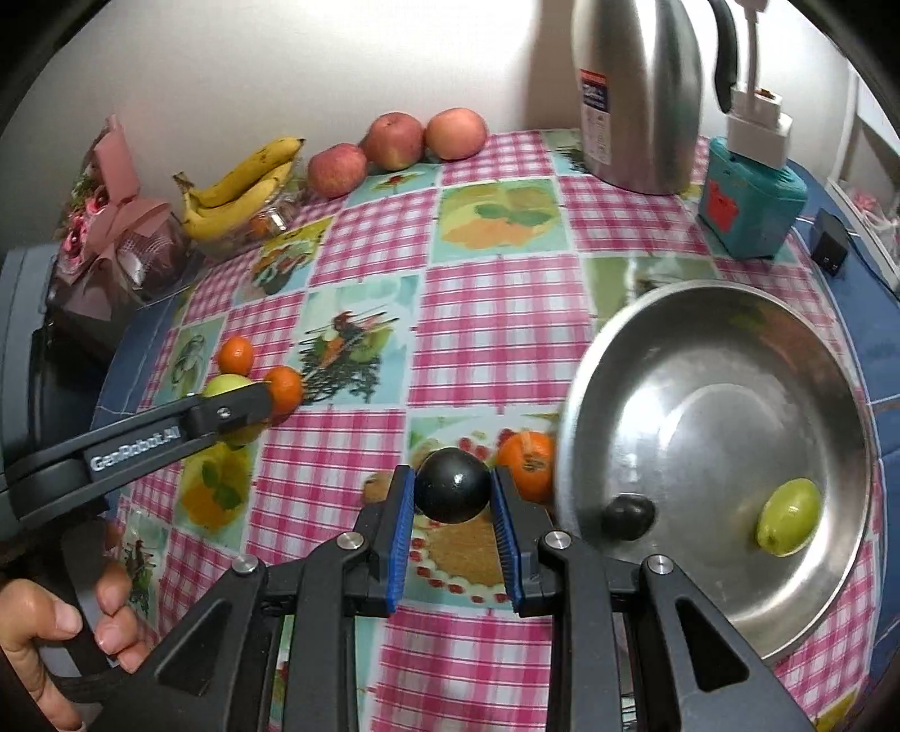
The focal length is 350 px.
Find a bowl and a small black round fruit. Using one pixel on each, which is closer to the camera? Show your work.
Bowl: at (707, 394), depth ≈ 17.4 cm
Small black round fruit: at (451, 491), depth ≈ 11.5 cm
Depths: 11.5 < 17.4
Closer to the camera: small black round fruit
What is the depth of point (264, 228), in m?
0.371
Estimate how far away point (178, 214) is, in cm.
44.3
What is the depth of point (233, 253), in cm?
40.0
